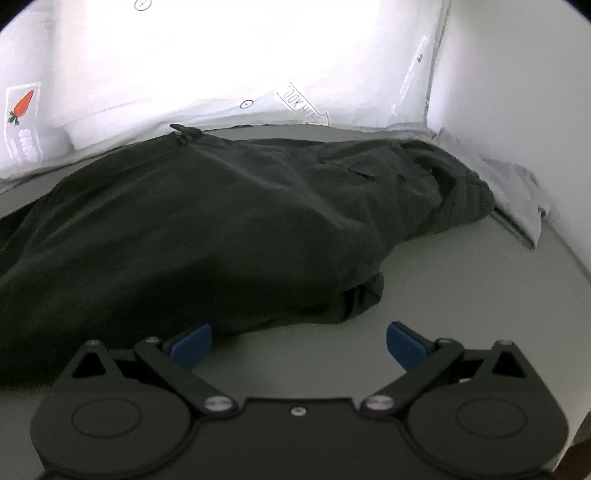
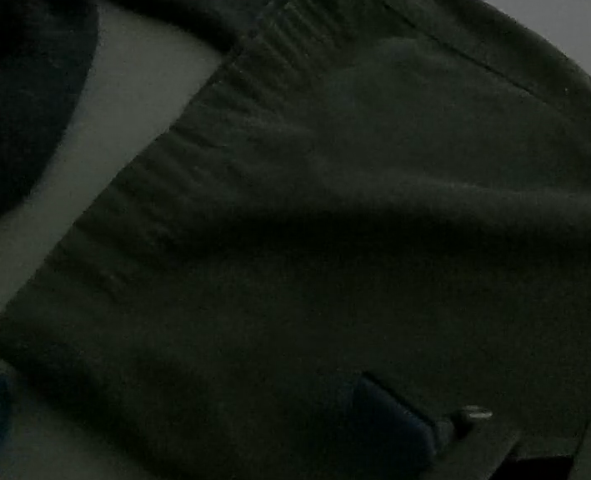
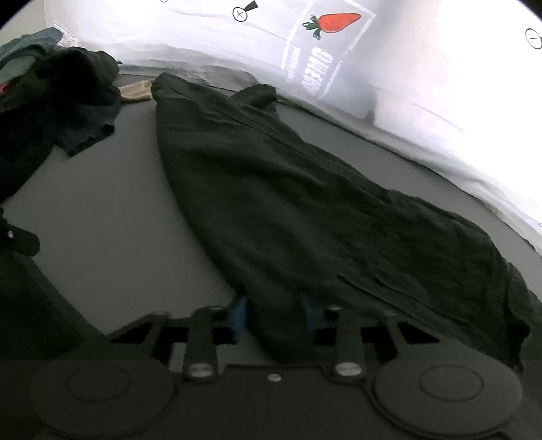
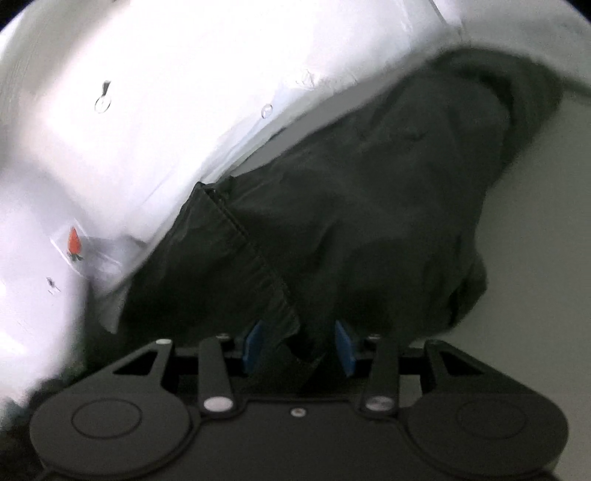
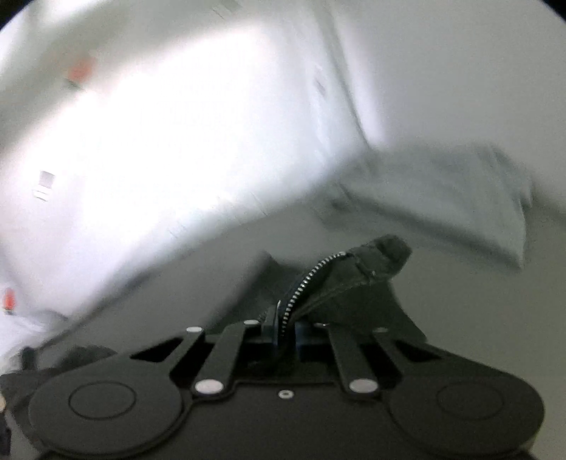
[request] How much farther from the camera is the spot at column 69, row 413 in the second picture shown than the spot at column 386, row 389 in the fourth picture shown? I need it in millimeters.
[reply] 80 millimetres
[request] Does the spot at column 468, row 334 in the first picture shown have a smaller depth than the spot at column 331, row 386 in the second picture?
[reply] No
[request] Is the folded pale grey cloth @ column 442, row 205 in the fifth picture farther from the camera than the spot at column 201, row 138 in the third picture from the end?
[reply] Yes
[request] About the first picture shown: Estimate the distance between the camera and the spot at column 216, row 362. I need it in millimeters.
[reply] 181 millimetres
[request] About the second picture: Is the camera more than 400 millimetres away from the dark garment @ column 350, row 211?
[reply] No
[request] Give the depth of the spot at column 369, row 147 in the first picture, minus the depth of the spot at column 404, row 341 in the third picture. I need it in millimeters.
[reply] 306 millimetres
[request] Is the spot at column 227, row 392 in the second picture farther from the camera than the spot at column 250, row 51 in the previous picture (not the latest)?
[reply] No
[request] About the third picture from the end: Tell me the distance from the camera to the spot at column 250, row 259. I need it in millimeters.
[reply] 145 millimetres
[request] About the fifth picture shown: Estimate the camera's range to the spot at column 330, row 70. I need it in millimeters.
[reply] 504 millimetres
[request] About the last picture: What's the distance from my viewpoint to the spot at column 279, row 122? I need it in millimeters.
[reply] 503 millimetres
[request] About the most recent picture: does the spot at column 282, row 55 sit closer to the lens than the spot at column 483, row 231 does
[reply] No
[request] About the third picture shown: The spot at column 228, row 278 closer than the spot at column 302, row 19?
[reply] Yes
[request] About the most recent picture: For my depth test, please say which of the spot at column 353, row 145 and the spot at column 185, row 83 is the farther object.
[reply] The spot at column 353, row 145
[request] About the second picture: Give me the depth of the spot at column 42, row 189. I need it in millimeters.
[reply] 183 millimetres
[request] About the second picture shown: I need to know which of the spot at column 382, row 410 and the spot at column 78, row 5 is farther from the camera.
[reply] The spot at column 78, row 5
